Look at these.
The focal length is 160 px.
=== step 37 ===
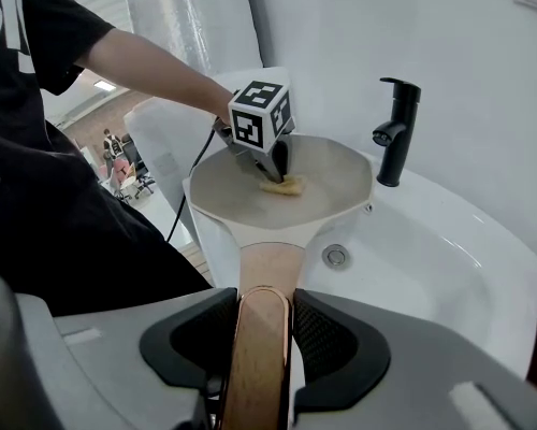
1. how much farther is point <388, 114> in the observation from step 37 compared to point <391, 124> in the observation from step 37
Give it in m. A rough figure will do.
0.11
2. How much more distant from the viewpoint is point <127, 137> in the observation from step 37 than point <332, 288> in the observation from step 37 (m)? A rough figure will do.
2.43
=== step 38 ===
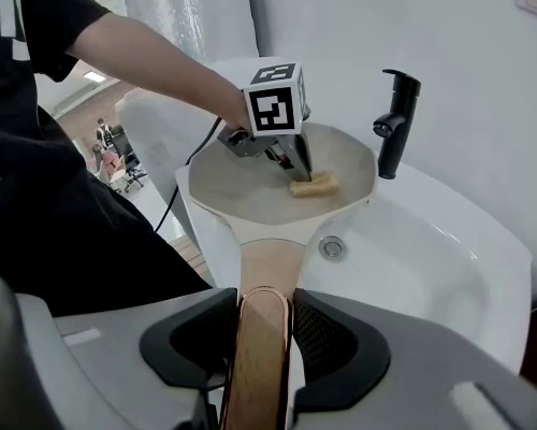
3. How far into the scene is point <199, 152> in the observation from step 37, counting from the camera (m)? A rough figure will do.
0.43
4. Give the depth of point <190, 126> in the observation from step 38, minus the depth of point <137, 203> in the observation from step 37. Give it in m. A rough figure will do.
-2.41
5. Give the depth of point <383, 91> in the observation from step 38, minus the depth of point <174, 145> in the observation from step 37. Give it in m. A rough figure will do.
-0.14
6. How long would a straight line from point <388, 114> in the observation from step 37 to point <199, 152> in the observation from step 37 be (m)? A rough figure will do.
0.48
